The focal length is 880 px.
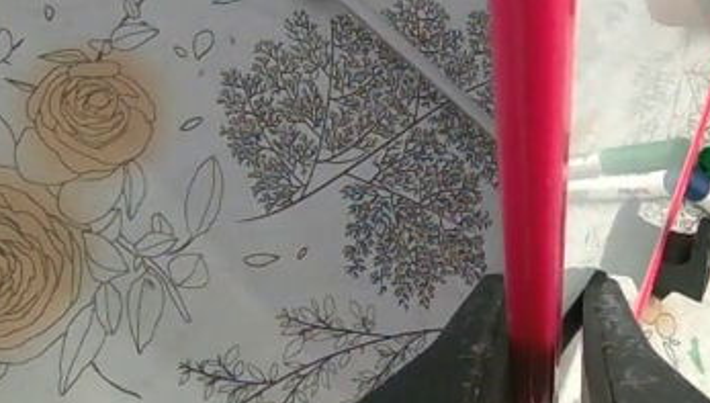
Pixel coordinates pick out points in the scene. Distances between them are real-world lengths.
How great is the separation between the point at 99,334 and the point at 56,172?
0.121 feet

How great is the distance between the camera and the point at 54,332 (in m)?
0.20

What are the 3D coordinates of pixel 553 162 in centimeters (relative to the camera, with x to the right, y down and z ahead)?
(2.0, -0.4, 8.6)

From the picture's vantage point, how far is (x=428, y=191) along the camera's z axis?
0.26 metres

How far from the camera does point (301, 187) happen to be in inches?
9.39

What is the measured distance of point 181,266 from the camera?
21.9cm

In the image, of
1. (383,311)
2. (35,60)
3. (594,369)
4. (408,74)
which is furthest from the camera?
(408,74)

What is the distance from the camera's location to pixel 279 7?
24.9 cm

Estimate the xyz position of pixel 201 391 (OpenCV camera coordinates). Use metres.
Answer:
(-0.033, 0.043, 0.213)

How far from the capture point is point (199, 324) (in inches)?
8.54

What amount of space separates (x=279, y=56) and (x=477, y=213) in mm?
73

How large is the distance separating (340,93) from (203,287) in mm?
67

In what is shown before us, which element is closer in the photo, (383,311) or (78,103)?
(78,103)

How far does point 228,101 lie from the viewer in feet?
0.77

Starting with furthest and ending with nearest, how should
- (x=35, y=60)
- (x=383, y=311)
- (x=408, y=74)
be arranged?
(x=408, y=74) > (x=383, y=311) > (x=35, y=60)

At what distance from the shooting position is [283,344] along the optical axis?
0.23m

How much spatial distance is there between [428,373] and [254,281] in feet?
0.42

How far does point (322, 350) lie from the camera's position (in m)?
0.23

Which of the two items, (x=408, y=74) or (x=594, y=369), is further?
(x=408, y=74)

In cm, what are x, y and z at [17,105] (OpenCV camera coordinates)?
(-7.1, -2.1, 21.1)

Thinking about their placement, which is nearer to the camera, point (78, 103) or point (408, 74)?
point (78, 103)

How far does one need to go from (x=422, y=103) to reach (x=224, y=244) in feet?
0.25
